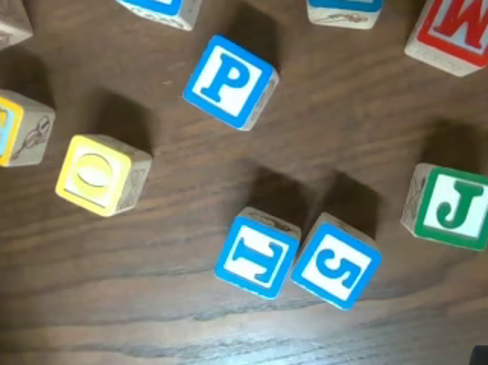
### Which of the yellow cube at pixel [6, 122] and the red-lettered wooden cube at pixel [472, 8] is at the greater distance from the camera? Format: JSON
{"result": "yellow cube"}

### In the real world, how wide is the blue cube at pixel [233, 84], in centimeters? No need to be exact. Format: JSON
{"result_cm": 3}

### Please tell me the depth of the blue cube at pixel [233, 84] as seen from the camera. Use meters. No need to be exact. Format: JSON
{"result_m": 0.21}

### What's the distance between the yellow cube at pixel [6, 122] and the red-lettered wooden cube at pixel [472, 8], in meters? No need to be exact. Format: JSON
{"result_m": 0.20}

